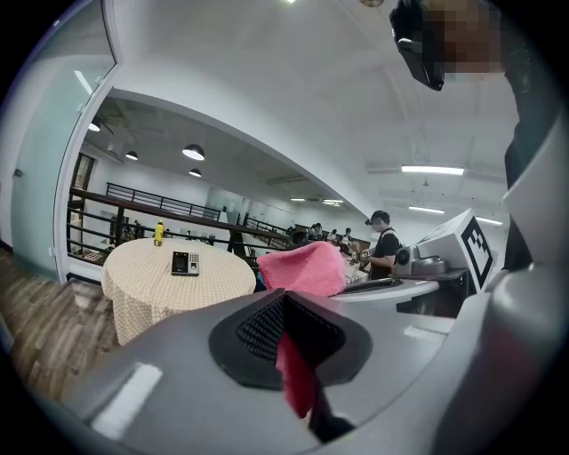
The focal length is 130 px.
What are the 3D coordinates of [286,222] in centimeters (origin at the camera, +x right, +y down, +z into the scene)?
(18.1, -10.2, 928.7)

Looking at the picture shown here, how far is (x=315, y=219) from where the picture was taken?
826.7 centimetres

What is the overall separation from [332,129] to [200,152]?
3.465 metres

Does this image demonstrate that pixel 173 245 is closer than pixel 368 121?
Yes

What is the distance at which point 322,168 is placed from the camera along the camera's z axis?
2.850 metres

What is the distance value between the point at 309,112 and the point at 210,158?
6247 mm

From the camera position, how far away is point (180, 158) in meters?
5.666

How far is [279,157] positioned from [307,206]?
6.606m

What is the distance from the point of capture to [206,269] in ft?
2.881

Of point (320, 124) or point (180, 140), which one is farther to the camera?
point (180, 140)

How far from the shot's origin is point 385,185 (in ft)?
15.936

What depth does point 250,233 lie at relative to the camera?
6.560ft

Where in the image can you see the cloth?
(303,268)

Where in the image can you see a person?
(385,241)

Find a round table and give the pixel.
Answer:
[152,284]

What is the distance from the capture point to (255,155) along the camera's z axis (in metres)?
5.804

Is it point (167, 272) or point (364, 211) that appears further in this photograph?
point (364, 211)

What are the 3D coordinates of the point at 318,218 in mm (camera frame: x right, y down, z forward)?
(2147, -367, 8132)

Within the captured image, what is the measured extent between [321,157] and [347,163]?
4.251 ft

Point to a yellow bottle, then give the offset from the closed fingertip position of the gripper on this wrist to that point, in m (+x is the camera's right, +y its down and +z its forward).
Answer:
(160, 233), offset (-1.116, 0.030, 0.835)

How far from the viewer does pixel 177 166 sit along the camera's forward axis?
577.6cm
